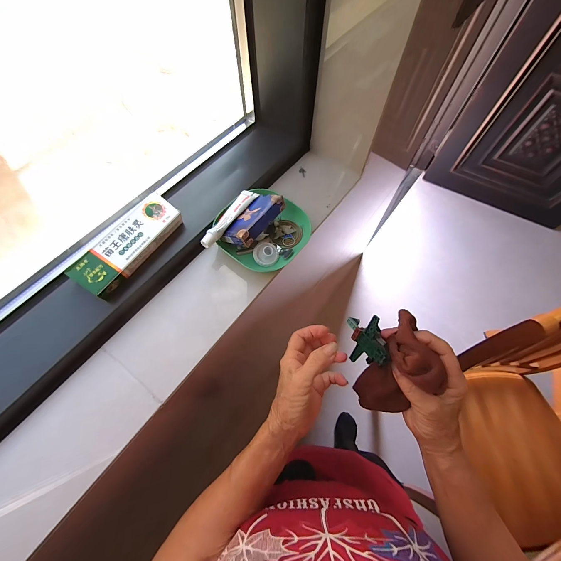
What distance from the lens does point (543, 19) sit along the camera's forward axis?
98.7 cm

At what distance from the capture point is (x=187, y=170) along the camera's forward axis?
0.401 metres

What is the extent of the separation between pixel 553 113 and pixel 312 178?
145.1cm

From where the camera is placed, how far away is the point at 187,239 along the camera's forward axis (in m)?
0.372

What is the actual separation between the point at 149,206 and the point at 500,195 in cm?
187.3

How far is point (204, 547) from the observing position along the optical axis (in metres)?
0.258

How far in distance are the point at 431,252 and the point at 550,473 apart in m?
1.029

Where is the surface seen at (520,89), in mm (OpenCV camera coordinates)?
(1069, -849, 1152)

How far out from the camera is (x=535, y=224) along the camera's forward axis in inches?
56.37

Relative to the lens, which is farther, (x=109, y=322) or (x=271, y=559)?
(x=109, y=322)

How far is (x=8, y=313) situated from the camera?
0.296 meters

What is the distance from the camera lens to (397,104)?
1582mm

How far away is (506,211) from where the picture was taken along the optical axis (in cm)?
149.4

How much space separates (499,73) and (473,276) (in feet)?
3.080

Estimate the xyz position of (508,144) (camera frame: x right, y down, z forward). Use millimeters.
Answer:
(1156, -688, 1311)

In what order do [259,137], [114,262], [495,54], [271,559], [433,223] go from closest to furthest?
[271,559] → [114,262] → [259,137] → [495,54] → [433,223]

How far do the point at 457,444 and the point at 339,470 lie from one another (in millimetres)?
200

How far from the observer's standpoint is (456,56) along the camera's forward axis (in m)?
1.234

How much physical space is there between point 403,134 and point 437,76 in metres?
0.316

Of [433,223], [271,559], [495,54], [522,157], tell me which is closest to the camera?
[271,559]

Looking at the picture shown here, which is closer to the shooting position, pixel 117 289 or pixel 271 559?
pixel 271 559

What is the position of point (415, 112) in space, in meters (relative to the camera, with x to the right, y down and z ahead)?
(0.788, -0.977, 1.506)

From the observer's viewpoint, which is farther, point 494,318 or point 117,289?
point 494,318
